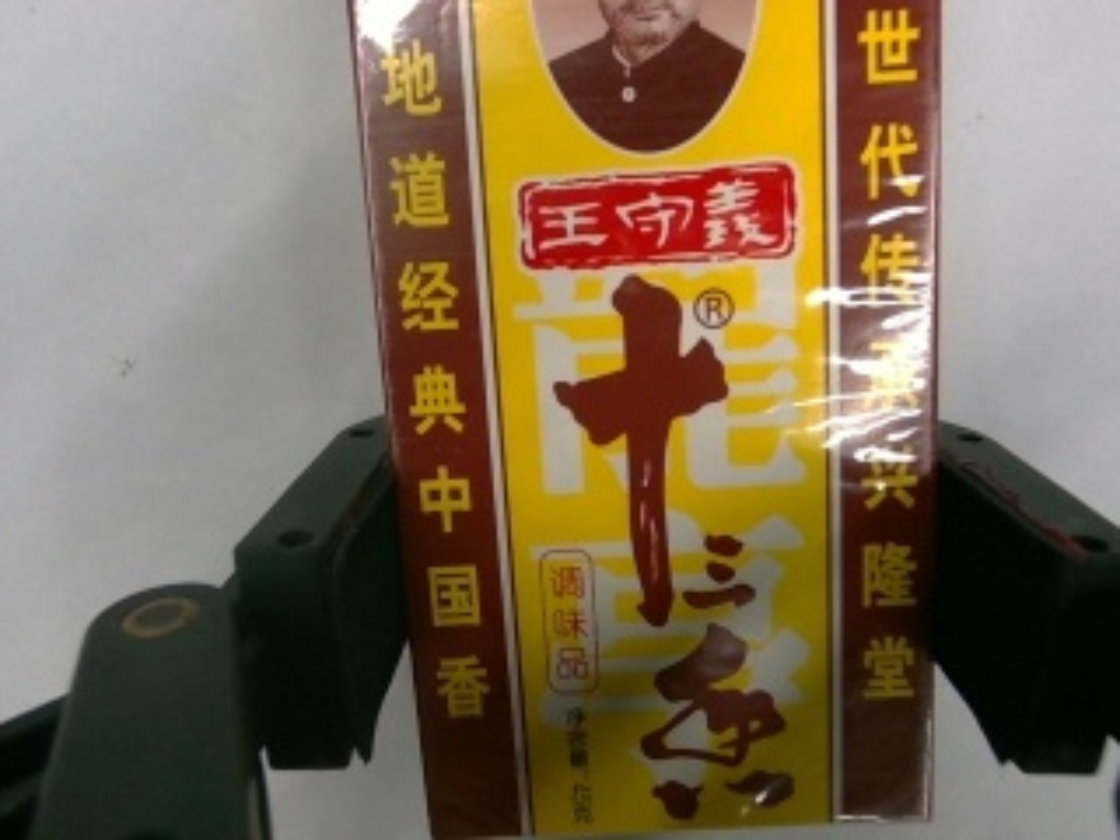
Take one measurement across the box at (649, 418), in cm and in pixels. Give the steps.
Real span ≈ 5.2 cm
Edge pixels: (393, 418), (932, 418)
Apparent span = 932 − 393 = 539 px
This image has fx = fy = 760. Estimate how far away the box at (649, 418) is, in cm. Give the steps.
Depth = focal length × real span / apparent span = 760 × 5.2 / 539 = 7.3 cm
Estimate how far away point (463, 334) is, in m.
0.073
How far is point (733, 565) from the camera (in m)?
0.074
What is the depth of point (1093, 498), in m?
0.108
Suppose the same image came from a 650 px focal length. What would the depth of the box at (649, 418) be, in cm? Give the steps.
Depth = focal length × real span / apparent span = 650 × 5.2 / 539 = 6.3 cm
